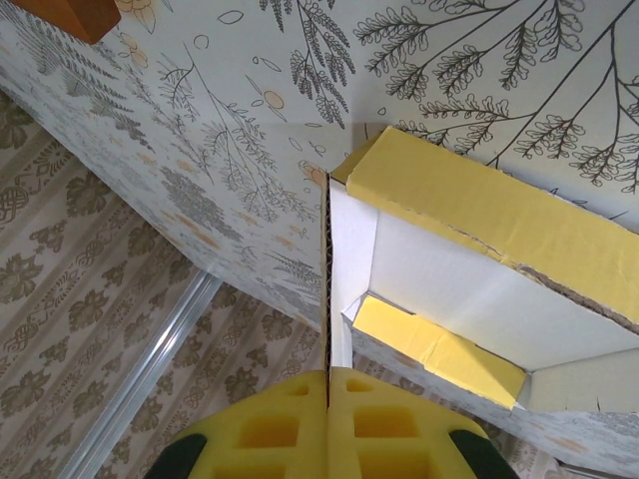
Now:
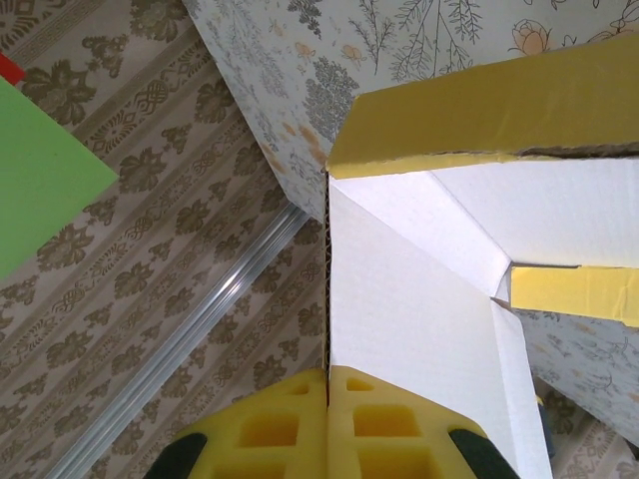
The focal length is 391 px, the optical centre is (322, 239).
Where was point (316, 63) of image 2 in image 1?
[161, 170]
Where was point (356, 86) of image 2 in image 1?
[203, 190]
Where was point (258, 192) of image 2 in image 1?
[162, 266]
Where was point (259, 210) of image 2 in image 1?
[167, 282]
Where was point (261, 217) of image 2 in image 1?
[172, 287]
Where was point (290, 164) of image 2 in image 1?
[183, 240]
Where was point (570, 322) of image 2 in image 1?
hidden
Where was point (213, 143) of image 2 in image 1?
[96, 232]
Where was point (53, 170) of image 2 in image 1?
out of view
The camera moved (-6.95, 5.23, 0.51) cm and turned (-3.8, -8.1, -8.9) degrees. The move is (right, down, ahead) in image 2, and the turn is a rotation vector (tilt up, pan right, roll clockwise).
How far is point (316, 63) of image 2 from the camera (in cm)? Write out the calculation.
Same point in image 1: (161, 170)
Lens distortion: small
With the camera's turn undone = (161, 170) rotated by (3.8, 8.1, 8.9) degrees = (234, 127)
Parallax in x = 234 - 316 = -82 px
Pixels from centre = 234 - 322 = -88 px
Depth = (focal length × move right - pixels from centre × move ahead) / parallax = (391 × (-6.95) - (-88) × 0.51) / (-82) = (-2717.45 - (-44.88)) / (-82) = -2672.57 / (-82) = 32.6 cm
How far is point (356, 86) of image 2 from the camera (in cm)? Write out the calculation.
Same point in image 1: (203, 190)
Lens distortion: small
With the camera's turn undone = (203, 190) rotated by (3.8, 8.1, 8.9) degrees = (271, 152)
Parallax in x = 271 - 356 = -85 px
Pixels from centre = 271 - 322 = -51 px
Depth = (focal length × move right - pixels from centre × move ahead) / parallax = (391 × (-6.95) - (-51) × 0.51) / (-85) = (-2717.45 - (-26.01)) / (-85) = -2691.44 / (-85) = 31.7 cm
